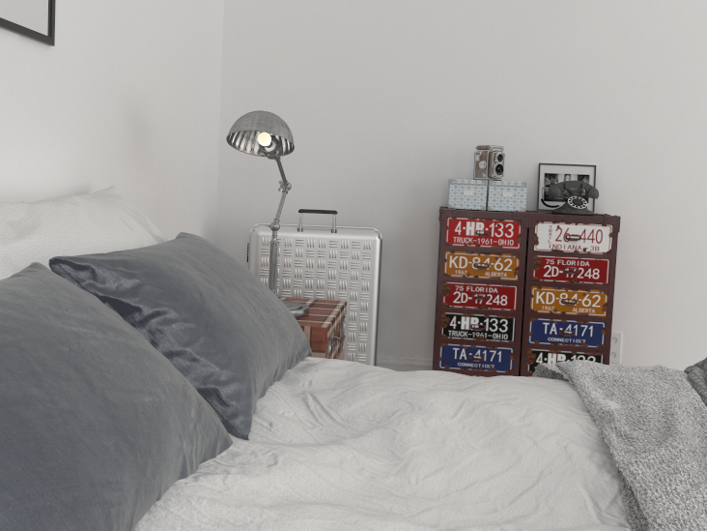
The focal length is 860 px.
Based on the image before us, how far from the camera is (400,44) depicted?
13.1ft

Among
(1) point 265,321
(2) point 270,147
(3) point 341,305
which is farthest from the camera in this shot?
(3) point 341,305

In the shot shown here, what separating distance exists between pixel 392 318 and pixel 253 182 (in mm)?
933

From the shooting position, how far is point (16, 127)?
2.07 metres

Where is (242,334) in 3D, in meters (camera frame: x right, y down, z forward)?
(-0.23, 0.14, 1.75)

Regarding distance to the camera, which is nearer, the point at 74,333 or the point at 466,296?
the point at 74,333

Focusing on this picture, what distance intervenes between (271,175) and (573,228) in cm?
141

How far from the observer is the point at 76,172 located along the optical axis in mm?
2449

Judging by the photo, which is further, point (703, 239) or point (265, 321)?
point (703, 239)

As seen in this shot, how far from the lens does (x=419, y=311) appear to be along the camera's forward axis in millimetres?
4087

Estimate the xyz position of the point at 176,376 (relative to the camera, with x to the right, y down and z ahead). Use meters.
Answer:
(-0.28, 0.17, 1.34)

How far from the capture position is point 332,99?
4.03 metres

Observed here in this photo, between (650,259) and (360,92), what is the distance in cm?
153

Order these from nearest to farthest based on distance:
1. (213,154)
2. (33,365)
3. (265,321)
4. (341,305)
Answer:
(33,365) < (265,321) < (341,305) < (213,154)

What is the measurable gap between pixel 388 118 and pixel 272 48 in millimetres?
646

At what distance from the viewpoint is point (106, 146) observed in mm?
2666

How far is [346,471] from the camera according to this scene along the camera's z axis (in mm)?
1486

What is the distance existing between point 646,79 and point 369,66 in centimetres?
125

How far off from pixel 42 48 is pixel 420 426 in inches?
54.0

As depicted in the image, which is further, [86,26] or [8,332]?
[86,26]

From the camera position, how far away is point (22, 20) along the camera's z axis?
80.7 inches

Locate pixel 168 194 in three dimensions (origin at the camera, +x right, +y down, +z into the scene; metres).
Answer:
(-0.73, -0.28, 3.34)

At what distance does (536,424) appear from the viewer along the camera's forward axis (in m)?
1.78
